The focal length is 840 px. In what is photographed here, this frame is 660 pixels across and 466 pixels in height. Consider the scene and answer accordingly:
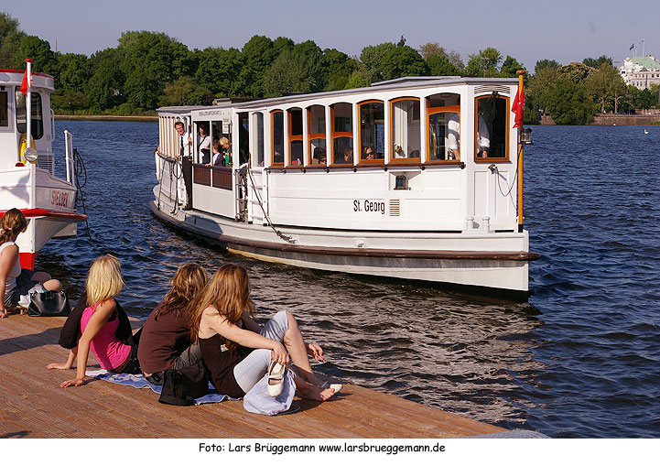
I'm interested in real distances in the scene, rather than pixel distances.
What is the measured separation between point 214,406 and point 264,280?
10178 millimetres

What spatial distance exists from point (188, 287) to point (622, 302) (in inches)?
433

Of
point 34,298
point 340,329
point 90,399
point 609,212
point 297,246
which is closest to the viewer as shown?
point 90,399

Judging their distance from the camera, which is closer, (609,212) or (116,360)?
(116,360)

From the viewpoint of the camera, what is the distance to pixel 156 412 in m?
7.42

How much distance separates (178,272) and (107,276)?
0.78 m

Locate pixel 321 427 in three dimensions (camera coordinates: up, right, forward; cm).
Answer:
(-166, -7, 715)

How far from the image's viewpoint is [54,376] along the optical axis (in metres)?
8.47

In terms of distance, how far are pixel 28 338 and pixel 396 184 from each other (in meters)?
8.20

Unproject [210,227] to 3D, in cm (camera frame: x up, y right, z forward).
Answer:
(14, -302, 2123)

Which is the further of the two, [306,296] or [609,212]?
[609,212]

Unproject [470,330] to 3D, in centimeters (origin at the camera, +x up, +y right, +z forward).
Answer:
(-163, 235, 1402)

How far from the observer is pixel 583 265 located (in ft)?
66.3

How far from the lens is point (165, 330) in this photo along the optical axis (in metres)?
7.75

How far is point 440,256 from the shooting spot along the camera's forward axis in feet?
51.6

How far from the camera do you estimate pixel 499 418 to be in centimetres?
1008

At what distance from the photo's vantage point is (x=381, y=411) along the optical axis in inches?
302

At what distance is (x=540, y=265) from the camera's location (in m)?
19.9

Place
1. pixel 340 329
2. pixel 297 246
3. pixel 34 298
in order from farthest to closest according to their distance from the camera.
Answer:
pixel 297 246 > pixel 340 329 > pixel 34 298

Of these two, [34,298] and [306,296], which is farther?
[306,296]

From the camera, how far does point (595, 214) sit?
95.3 feet

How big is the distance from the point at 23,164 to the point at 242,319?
1129 centimetres

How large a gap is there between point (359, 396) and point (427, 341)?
5383mm
